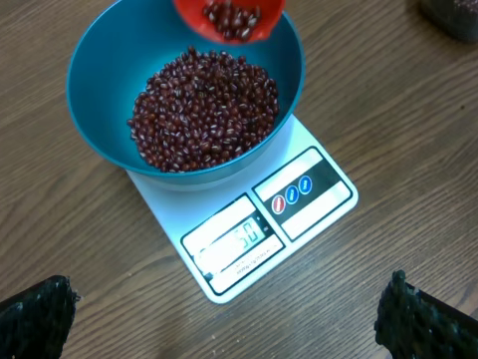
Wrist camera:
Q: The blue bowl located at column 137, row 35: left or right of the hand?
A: left
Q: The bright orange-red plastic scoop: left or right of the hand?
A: left
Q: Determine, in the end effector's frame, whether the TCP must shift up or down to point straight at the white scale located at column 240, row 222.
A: down
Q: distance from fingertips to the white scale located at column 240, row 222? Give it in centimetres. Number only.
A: 17.2
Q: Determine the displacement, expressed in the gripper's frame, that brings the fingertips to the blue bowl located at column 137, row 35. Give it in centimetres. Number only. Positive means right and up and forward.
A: -7.9, 6.2, 22.8
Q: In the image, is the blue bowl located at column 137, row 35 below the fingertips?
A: no
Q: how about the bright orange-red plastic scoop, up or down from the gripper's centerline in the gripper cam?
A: up
